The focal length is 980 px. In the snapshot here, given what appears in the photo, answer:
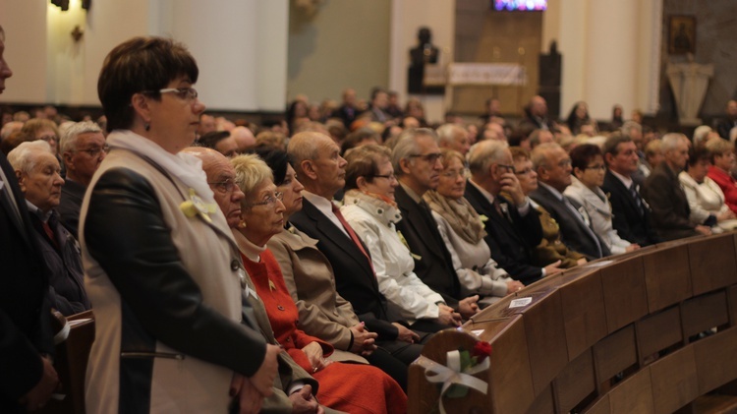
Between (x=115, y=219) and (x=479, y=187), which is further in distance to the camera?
(x=479, y=187)

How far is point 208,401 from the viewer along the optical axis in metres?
2.43

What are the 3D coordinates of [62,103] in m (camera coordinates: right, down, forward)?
(-3.72, -1.26, 11.92)

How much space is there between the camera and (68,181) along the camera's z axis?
4895mm

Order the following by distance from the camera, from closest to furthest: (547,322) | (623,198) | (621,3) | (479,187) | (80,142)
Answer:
(547,322) → (80,142) → (479,187) → (623,198) → (621,3)

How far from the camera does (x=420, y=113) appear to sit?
1426 cm

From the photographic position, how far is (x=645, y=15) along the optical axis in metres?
18.8

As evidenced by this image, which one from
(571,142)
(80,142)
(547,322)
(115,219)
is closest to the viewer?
(115,219)

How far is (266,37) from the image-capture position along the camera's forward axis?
12.5 metres

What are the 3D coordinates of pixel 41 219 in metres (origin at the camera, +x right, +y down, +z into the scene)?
(-1.39, 0.05, 4.18)

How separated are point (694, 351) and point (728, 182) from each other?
4.68 meters

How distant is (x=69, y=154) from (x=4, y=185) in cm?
240

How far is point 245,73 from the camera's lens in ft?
35.1

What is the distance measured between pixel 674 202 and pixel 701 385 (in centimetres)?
334

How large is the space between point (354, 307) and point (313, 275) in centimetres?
55

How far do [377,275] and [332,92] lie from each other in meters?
15.5

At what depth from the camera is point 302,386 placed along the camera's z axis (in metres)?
3.04

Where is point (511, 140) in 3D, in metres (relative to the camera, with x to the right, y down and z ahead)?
(1.39, -0.65, 9.52)

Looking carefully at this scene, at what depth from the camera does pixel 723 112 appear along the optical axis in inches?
782

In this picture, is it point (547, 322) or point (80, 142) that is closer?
point (547, 322)

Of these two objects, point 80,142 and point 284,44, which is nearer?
point 80,142

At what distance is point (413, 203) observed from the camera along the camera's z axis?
528 cm

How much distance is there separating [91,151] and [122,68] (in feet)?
8.52
